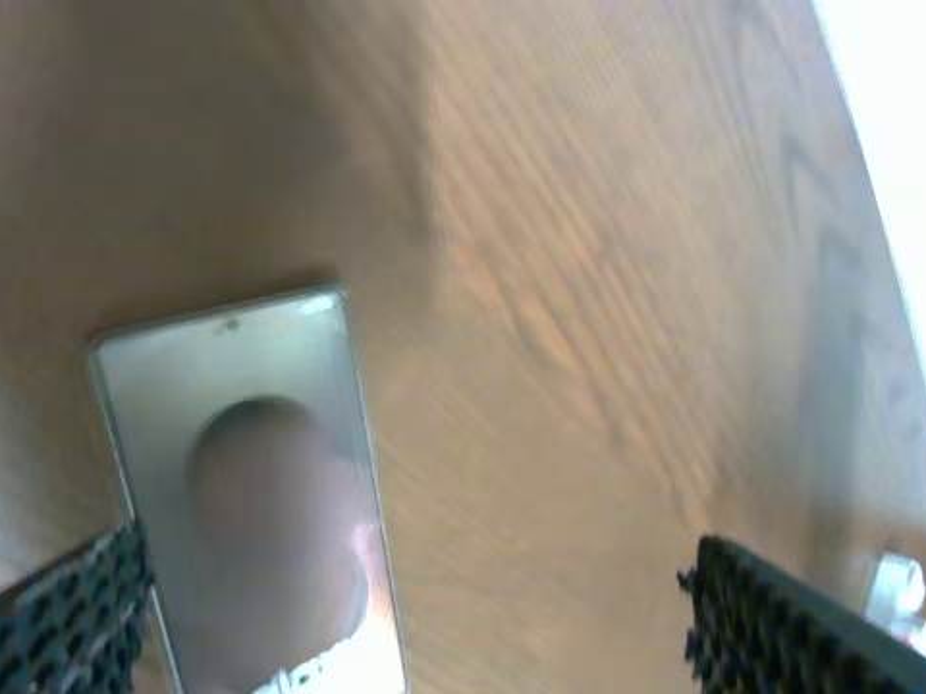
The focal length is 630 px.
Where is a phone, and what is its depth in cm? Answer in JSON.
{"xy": [228, 392], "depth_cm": 18.3}
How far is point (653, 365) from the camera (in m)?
0.342
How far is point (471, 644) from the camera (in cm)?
27.5
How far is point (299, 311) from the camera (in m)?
0.194
